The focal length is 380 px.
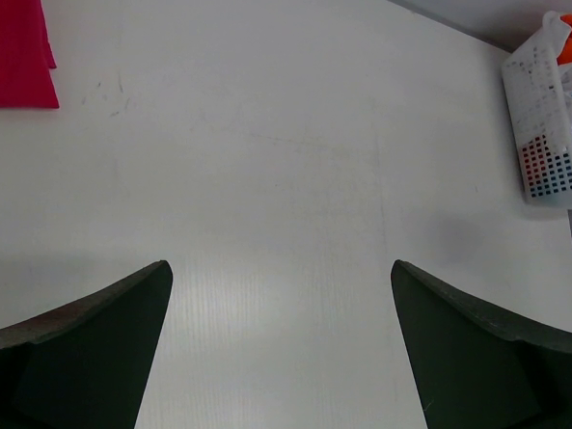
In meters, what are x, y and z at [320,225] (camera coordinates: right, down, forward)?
(0.042, 0.013, 0.457)

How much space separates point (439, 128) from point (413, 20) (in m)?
0.178

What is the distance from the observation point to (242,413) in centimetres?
37.3

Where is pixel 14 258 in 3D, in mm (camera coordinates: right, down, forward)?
(-223, 36, 306)

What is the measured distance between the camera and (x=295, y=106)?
0.468m

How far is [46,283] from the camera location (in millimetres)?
314

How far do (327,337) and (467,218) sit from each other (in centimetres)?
31.8

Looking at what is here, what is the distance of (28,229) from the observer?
314mm

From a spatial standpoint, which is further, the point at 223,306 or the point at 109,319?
the point at 223,306

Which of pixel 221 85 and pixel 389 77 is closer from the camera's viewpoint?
pixel 221 85

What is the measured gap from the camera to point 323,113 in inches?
19.19

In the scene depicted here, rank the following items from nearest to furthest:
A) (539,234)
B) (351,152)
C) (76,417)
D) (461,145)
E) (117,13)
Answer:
(76,417)
(117,13)
(351,152)
(461,145)
(539,234)

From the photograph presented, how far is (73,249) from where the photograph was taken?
1.075 ft

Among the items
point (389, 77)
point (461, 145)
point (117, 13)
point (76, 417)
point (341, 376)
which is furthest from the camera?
point (461, 145)

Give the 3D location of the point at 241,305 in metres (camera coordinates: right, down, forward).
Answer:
(-0.046, 0.095, 0.392)

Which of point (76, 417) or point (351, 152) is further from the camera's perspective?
point (351, 152)

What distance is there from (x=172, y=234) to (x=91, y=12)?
0.229m

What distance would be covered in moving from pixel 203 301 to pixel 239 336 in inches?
2.13

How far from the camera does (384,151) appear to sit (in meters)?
0.529

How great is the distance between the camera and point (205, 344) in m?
0.368

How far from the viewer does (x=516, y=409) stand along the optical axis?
69 millimetres

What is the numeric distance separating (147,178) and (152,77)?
10.6cm
